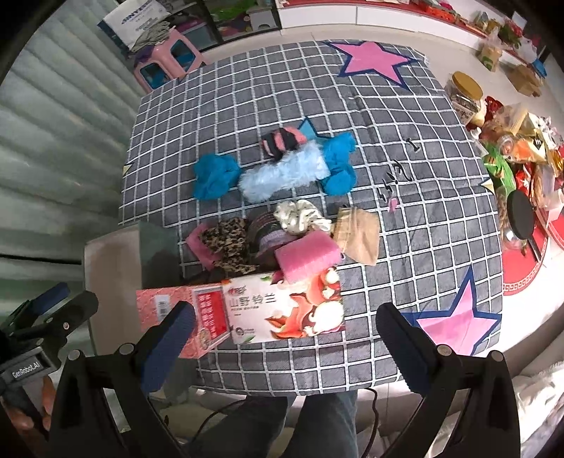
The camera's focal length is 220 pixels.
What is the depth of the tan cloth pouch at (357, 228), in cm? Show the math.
Physical size ≈ 7.3 cm
Edges: (354, 260), (359, 208)
Size in the image = √((359 − 354)² + (260 − 208)²) = 52 px
Distance from the camera = focal length × physical size ÷ size in the image = 220 × 7.3 ÷ 52 = 30.9 cm
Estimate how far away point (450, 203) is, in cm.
29.6
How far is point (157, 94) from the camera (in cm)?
43.2
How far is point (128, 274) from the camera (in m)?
0.265
